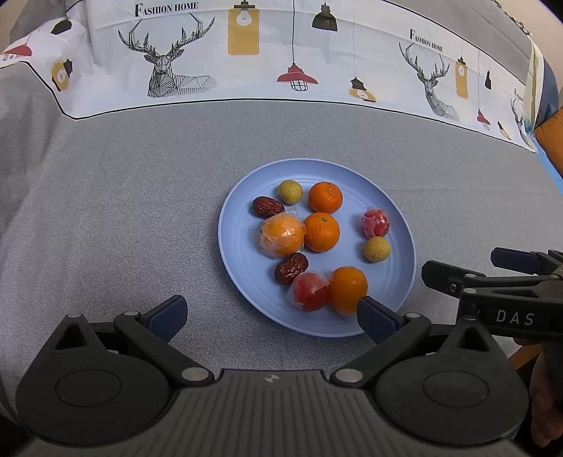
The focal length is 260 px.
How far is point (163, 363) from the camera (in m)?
0.06
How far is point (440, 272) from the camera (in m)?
0.15
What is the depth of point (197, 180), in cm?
29.2
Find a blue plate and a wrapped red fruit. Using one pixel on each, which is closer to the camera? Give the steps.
Blue plate: pixel (401, 246), depth ≈ 26.1 cm
Wrapped red fruit: pixel (308, 291), depth ≈ 20.9 cm
Depths: 20.9 < 26.1
Closer: wrapped red fruit
